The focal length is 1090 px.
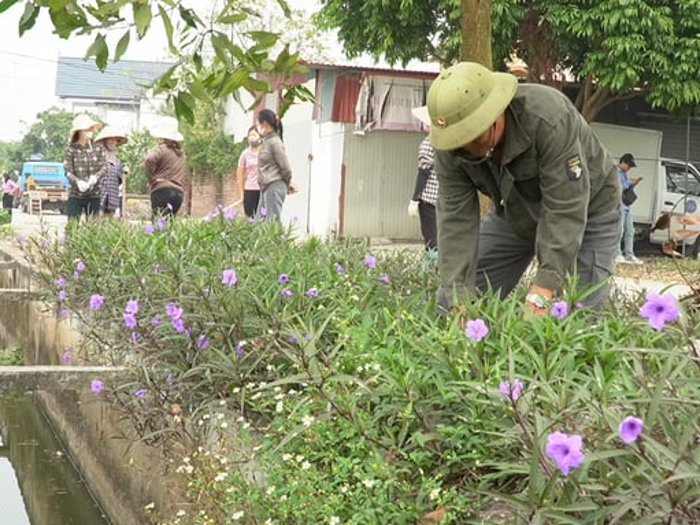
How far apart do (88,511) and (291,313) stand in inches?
97.6

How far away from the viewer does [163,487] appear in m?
4.31

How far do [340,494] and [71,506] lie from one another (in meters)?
3.72

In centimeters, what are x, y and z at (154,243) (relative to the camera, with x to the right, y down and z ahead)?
(-108, -11, 594)

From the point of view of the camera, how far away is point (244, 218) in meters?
7.08

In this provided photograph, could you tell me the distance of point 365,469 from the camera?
279cm

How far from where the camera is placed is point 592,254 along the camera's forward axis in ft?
14.1

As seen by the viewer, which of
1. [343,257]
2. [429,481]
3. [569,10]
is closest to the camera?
[429,481]

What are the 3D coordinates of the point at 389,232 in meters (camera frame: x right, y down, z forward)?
(0.80, -0.60, 21.86)

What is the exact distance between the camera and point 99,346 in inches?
196

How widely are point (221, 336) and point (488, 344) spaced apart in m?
1.29

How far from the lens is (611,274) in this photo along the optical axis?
14.1 feet

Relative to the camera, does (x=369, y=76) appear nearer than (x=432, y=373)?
No

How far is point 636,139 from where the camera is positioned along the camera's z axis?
19.5 meters

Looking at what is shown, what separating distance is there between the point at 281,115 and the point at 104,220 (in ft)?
15.6

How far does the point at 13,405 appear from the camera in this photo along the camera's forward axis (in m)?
8.30

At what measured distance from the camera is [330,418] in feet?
9.68

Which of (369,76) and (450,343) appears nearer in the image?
(450,343)

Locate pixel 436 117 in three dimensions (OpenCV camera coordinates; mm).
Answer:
(288, -485, 3646)

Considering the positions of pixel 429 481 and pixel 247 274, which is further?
pixel 247 274

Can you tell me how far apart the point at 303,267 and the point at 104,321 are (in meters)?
1.01

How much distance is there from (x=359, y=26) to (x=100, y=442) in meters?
13.5

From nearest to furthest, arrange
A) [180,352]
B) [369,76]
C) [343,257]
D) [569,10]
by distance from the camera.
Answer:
[180,352] < [343,257] < [569,10] < [369,76]
